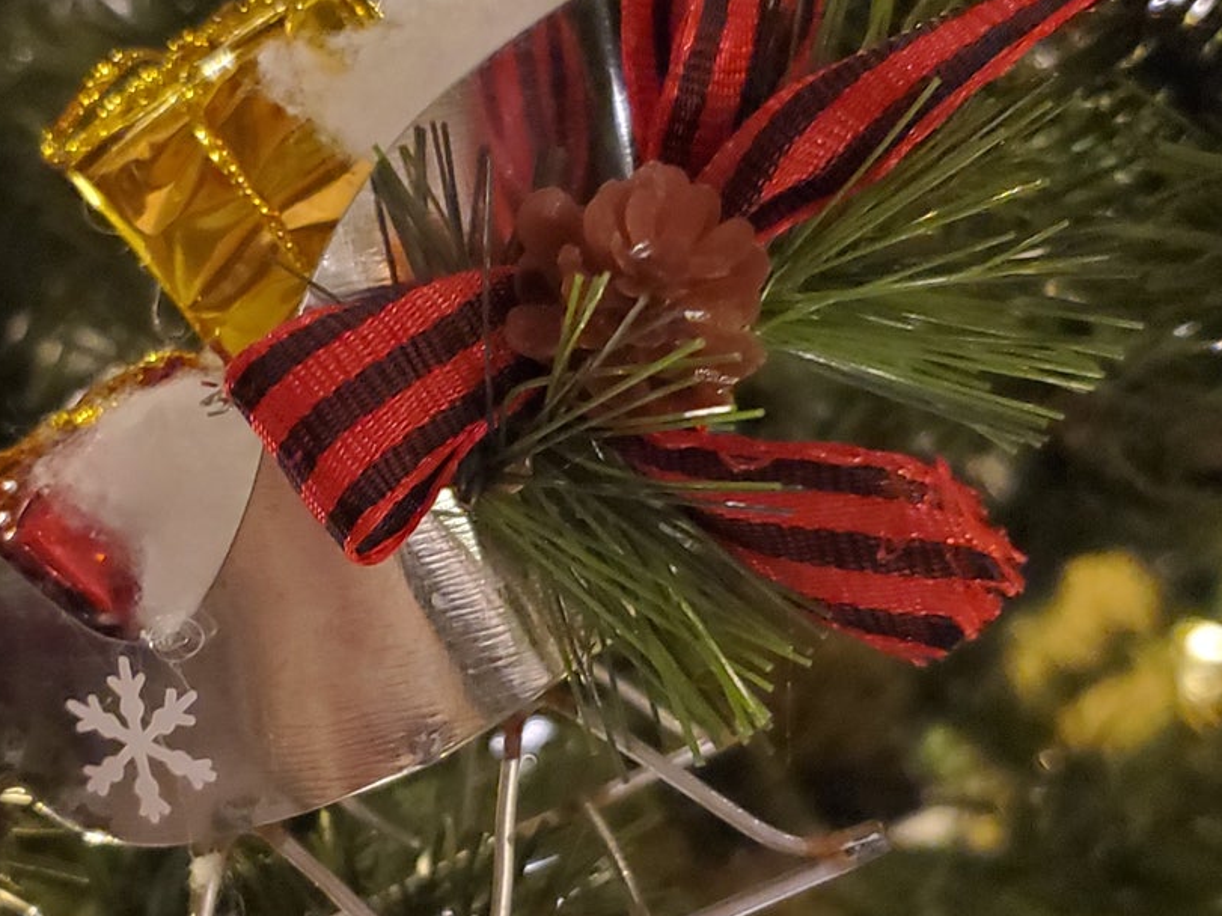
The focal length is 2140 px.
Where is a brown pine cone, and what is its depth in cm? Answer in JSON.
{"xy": [642, 274], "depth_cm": 14.2}
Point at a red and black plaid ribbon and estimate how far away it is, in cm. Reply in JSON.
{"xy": [778, 177], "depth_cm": 14.4}
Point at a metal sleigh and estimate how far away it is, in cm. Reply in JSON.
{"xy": [225, 699], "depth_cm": 15.9}
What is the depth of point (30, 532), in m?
0.16
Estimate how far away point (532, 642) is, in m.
0.16
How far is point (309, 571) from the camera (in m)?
0.15
